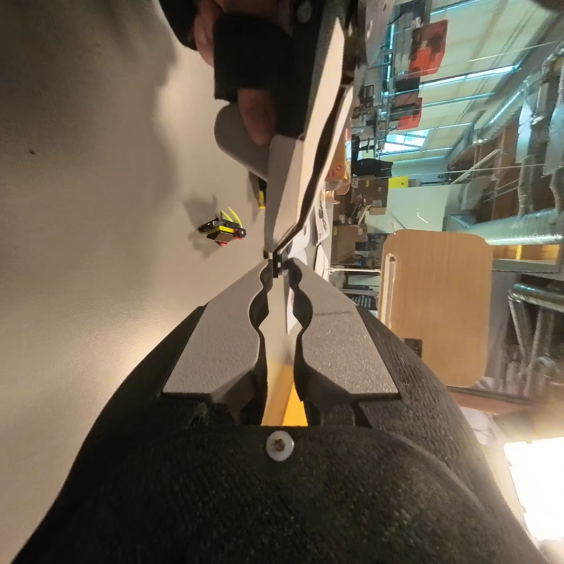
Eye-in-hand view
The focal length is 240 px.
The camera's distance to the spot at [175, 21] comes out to 12.8 cm.
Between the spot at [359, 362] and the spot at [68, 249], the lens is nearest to the spot at [359, 362].
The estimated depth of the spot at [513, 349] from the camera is 335.7 cm.
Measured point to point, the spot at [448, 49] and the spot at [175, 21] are 554.3 cm apart.
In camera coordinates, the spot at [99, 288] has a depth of 12.1 cm.
